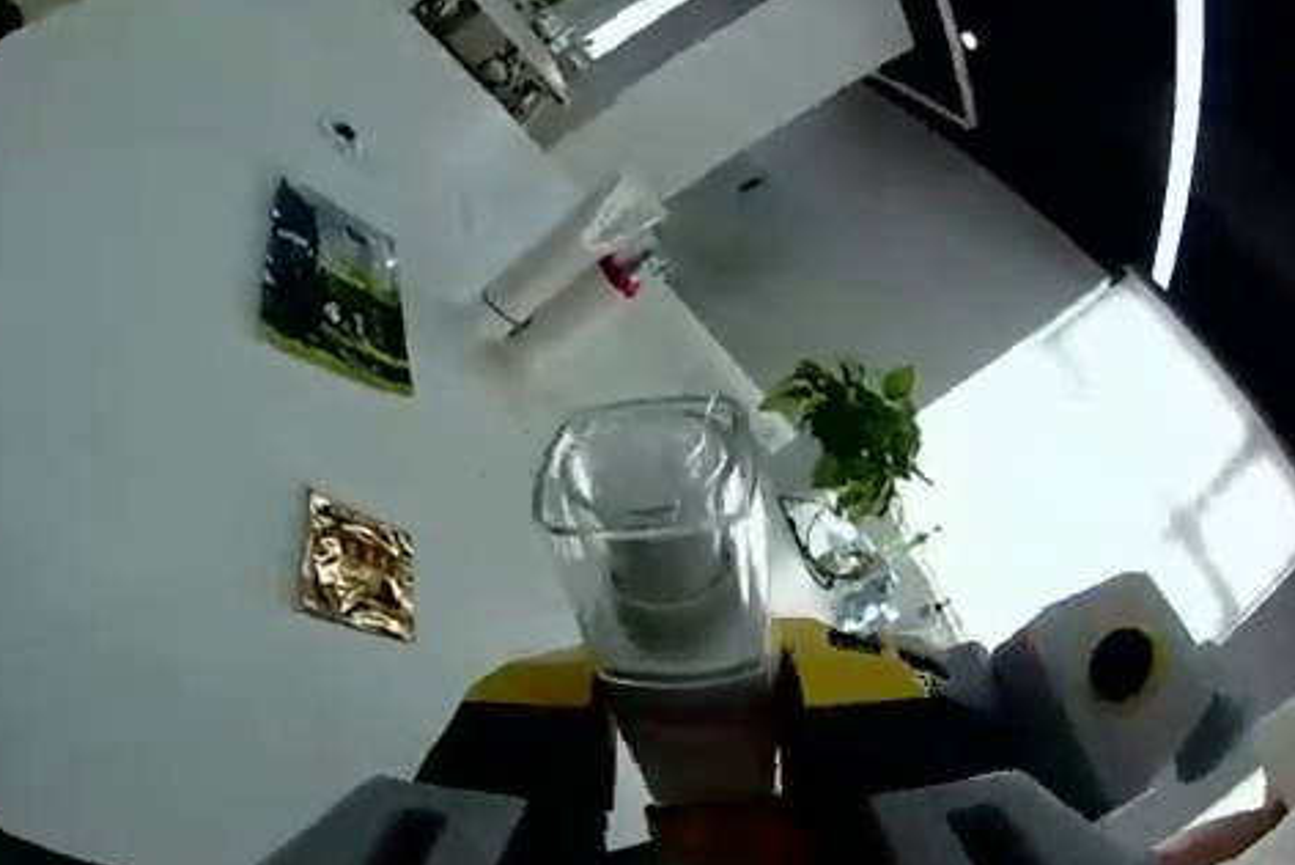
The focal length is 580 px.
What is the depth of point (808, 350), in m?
3.02
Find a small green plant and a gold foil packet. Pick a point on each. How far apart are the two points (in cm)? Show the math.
Small green plant: at (860, 421), depth ≈ 118.9 cm
Gold foil packet: at (360, 586), depth ≈ 22.2 cm
Gap in the image plane ≈ 51.1 cm
Depth gap = 118.9 - 22.2 = 96.7 cm
Total distance = √(gap in the image plane² + depth gap²) = √(51.1² + 96.7²) = 109.4 cm
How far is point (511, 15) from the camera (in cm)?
249.7
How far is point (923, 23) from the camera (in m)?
2.77
